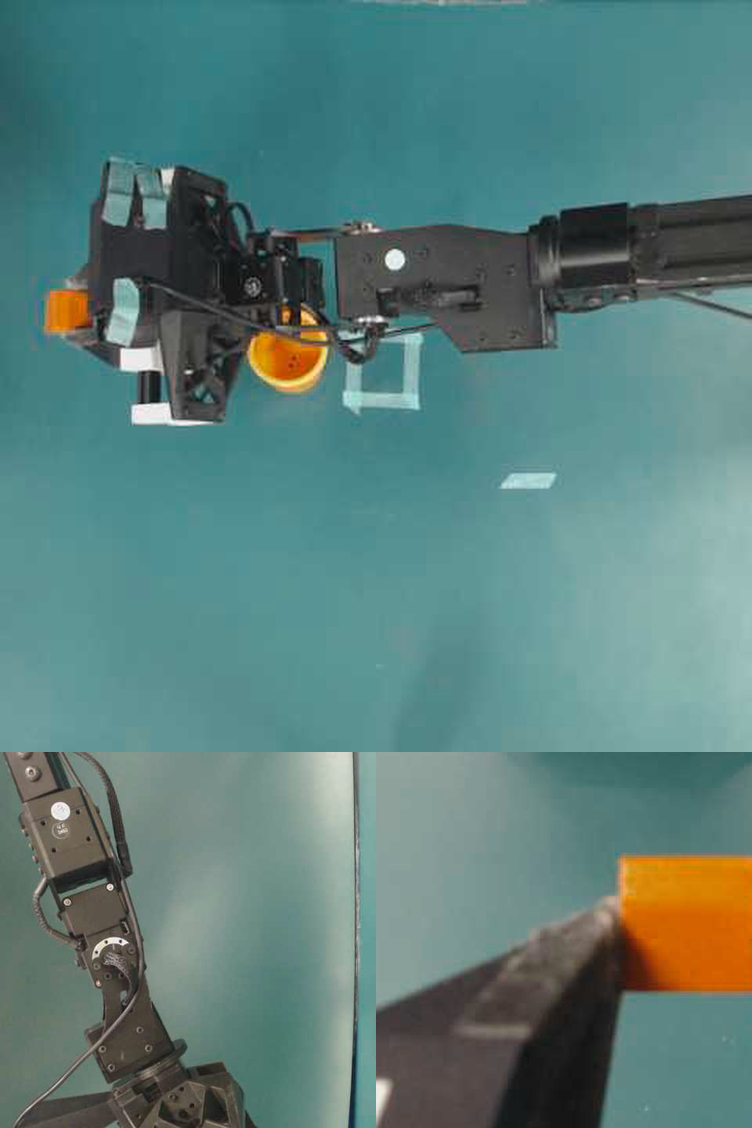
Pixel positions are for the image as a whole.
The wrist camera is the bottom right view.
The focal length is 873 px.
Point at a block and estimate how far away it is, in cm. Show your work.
Position in the image: (689, 921)
Edge pixels: (689, 857), (689, 991)
Span in pixels = 991 − 857 = 134 px
True span ≈ 2.4 cm
Depth = focal length × true span / span in pixels = 873 × 2.4 / 134 = 15.6 cm
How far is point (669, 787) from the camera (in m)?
0.347
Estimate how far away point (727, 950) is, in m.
0.152
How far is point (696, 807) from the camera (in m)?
0.344
